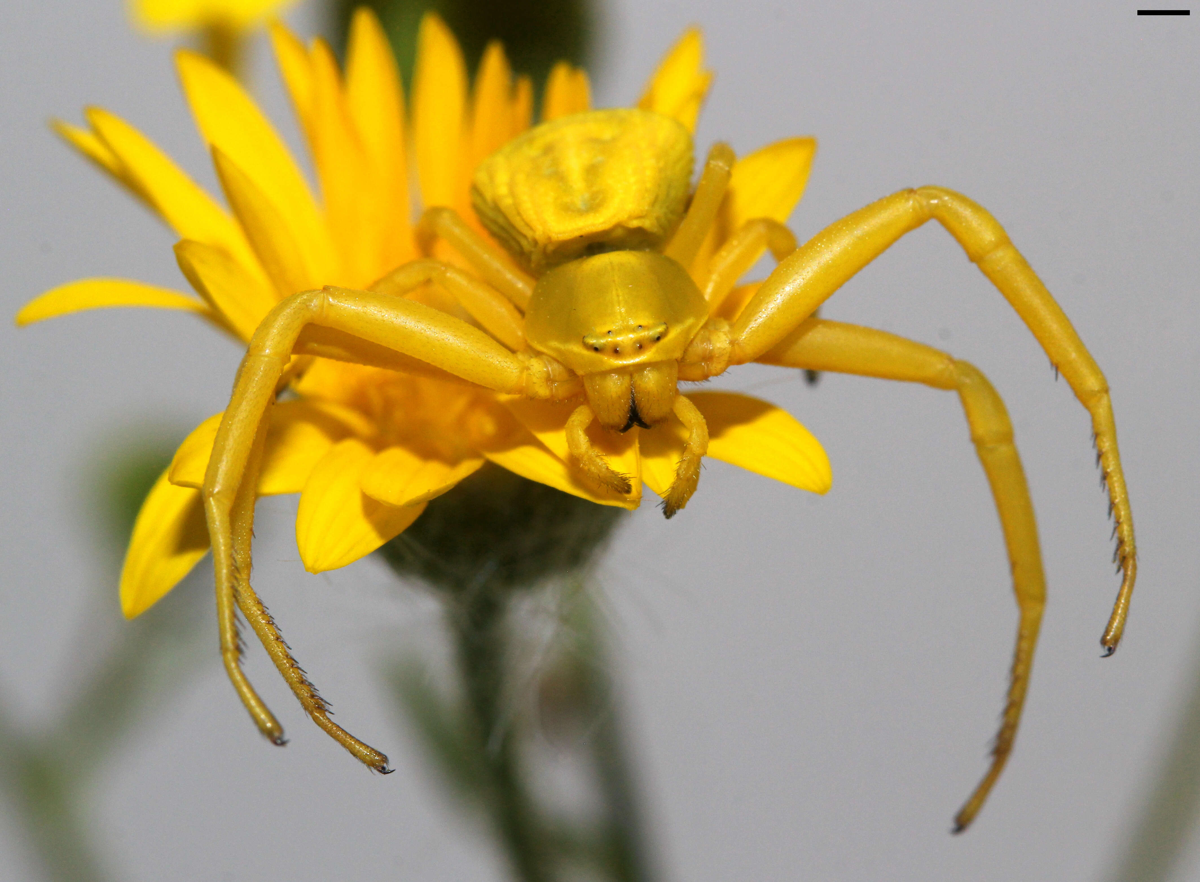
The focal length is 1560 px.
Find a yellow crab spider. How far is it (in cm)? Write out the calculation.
Location: (642, 347)
Endpoints: (246, 354), (1074, 340)
Apparent size = sqrt((1074 - 246)**2 + (354 - 340)**2) = 828 px
Actual size ~ 2.2 cm
Distance from the camera = focal length * actual size / apparent size = 1560 * 2.2 / 828 = 4.1 cm
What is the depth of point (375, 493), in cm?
4.0
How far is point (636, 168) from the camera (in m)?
0.044
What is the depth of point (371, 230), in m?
0.050
